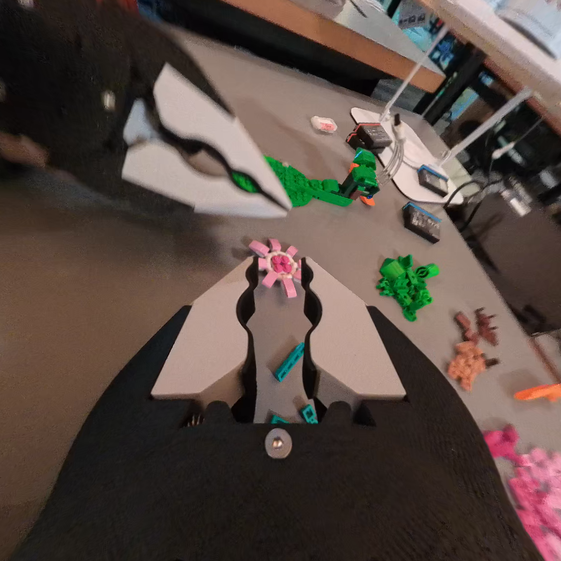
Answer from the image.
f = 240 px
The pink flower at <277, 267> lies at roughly 19.5 cm from the camera.
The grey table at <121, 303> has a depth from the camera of 15.1 cm.
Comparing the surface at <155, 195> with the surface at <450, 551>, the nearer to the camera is the surface at <450, 551>.
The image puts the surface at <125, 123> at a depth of 12.9 cm.
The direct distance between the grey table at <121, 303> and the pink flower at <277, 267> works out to 11.2 cm.
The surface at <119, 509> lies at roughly 4.2 cm from the camera.
